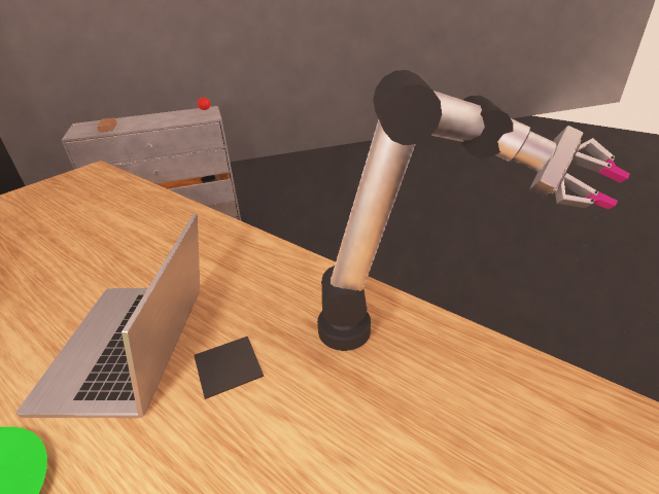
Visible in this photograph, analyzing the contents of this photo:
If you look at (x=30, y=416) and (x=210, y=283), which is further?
(x=210, y=283)

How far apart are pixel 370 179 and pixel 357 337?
0.30 m

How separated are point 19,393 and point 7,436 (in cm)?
10.4

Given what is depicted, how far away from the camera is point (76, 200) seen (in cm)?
131.8

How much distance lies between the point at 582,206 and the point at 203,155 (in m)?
1.88

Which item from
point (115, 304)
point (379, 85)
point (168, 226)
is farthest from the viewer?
point (168, 226)

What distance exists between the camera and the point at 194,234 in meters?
0.80

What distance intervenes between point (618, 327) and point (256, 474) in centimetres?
178.3

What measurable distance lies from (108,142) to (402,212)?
1691 mm

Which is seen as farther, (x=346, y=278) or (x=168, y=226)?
(x=168, y=226)

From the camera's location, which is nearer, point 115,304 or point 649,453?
point 649,453

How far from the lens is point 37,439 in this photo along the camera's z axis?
2.014 ft

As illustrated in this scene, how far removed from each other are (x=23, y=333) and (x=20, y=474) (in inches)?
13.25

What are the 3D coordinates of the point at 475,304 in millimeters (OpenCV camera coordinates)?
(680, 267, 1912)

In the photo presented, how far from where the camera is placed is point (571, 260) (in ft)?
7.05

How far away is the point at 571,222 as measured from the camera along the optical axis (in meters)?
2.45

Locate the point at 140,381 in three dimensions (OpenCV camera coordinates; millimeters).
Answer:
(-287, 204, 622)

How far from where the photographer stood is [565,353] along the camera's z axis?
5.430 ft

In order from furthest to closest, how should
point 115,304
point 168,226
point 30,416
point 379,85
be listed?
1. point 168,226
2. point 115,304
3. point 30,416
4. point 379,85

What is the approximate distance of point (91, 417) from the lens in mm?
663

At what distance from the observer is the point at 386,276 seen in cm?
210.8

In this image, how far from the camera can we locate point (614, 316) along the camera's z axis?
1.81 m

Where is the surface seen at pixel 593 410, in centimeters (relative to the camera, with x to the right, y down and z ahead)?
(41.3, 25.5, 64.0)
